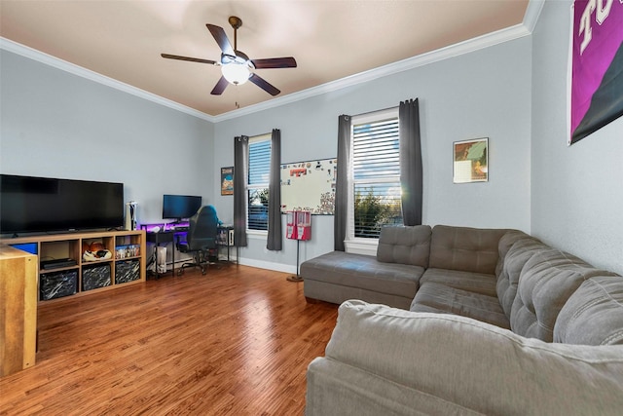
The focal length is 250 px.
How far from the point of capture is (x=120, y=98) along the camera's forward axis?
12.3 ft

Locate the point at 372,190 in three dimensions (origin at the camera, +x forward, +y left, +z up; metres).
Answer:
(3.47, -0.85, 0.24)

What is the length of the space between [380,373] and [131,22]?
3.54 m

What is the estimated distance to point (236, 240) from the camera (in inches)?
181

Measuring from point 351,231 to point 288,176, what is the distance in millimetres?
1384

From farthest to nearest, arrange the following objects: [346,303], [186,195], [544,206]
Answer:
[186,195] > [544,206] > [346,303]

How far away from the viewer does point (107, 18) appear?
2436 mm

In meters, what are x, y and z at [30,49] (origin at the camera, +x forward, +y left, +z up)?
(2.90, 3.28, 1.85)

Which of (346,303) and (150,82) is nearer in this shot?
(346,303)

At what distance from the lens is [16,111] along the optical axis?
9.43 ft

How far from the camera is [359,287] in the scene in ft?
8.14

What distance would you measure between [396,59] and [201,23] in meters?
2.27

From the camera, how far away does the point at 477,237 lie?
2.52 m

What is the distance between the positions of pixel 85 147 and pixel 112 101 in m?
0.80

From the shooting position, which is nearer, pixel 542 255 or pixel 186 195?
pixel 542 255

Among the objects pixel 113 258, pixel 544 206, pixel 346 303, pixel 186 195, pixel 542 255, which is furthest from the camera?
pixel 186 195

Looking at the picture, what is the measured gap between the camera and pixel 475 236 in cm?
253

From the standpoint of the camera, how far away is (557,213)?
184 centimetres

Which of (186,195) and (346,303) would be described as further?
(186,195)

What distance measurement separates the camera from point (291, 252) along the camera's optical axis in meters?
4.12

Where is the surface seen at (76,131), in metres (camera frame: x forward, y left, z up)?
(3.32, 3.14, 1.03)

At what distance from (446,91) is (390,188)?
4.27 ft

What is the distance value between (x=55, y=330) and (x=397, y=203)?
374cm
